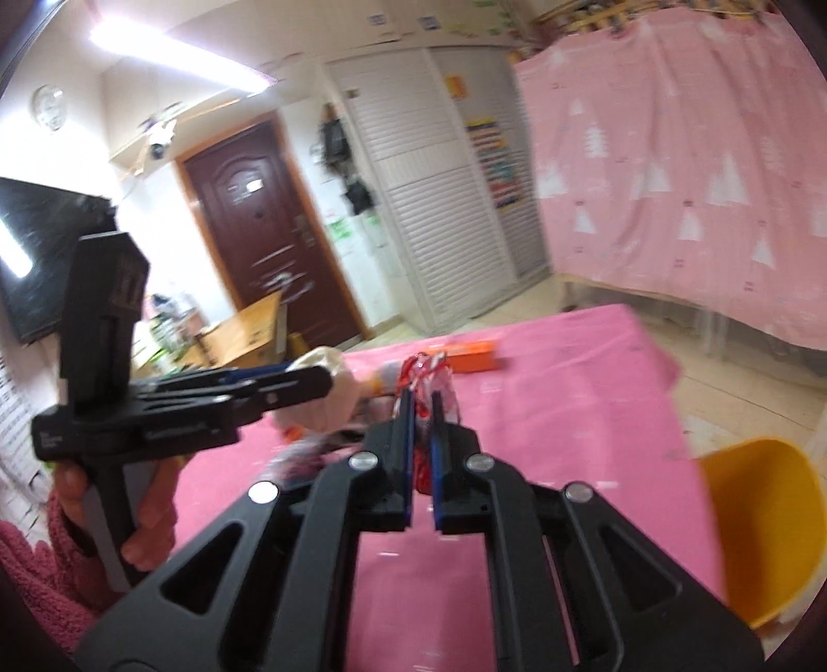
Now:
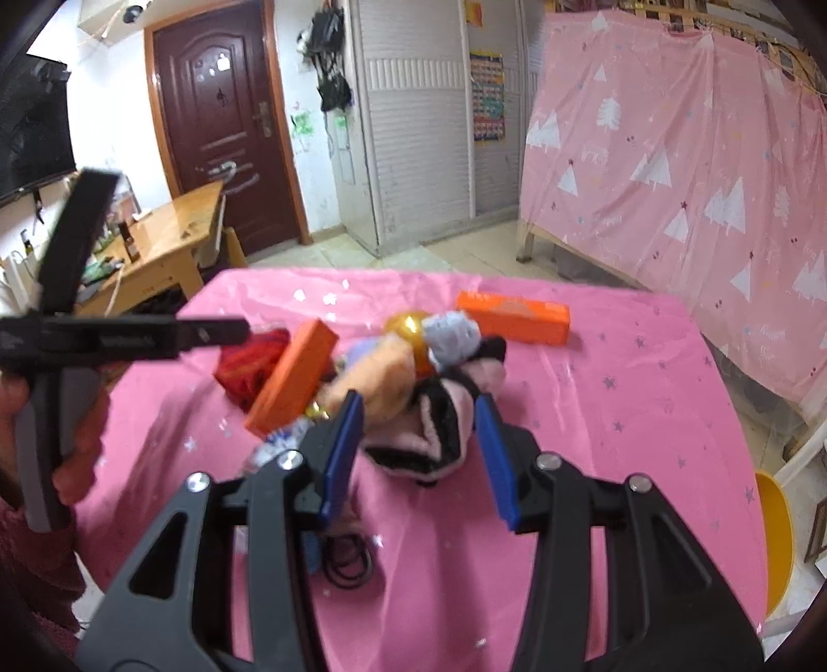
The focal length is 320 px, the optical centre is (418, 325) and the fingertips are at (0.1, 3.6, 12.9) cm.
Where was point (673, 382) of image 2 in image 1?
[591, 376]
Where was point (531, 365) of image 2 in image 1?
[467, 387]
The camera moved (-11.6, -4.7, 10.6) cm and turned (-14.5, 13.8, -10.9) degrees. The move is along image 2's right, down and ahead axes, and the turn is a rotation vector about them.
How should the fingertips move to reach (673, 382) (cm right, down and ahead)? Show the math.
In image 1: (591, 376)
Lens distortion: too large to triangulate
Depth by eye ≈ 19.0 cm
Right of the camera ≈ 20.2 cm
Down from the camera ≈ 4.5 cm
Offset = (right, down, depth) - fingertips = (20.2, 4.5, 19.0) - (0.1, 3.6, 12.9) = (20.1, 0.9, 6.1) cm
If I closed now, would that point be between the fingertips? no
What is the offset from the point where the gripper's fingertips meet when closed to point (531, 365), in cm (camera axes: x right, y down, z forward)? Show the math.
In image 1: (467, 387)
Lens distortion: small
Without the rotation = (467, 387) rotated by (14.5, -13.8, 10.9) degrees = (385, 306)
Parallax in x = 385 - 531 = -146 px
Pixels from centre = 385 - 418 = -33 px
Depth = (focal length × move right - pixels from centre × move ahead) / parallax = (320 × (-11.6) - (-33) × 10.6) / (-146) = (-3712 - (-349.8)) / (-146) = -3362.2 / (-146) = 23.0 cm
Right of the camera ≈ 8.5 cm
Down from the camera ≈ 3.0 cm
Offset = (right, down, depth) - fingertips = (8.5, 3.0, 23.0) - (0.1, 3.6, 12.9) = (8.4, -0.6, 10.1) cm
If I closed now, would that point be between the fingertips? no
